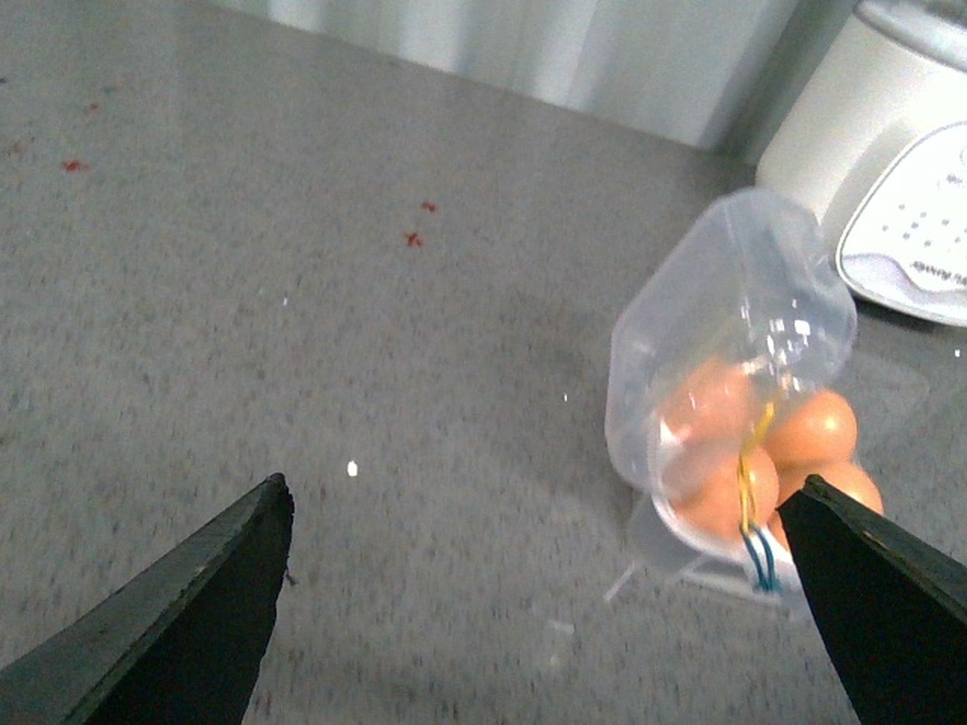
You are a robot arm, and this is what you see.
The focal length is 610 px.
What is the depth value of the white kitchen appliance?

Approx. 40.0 cm

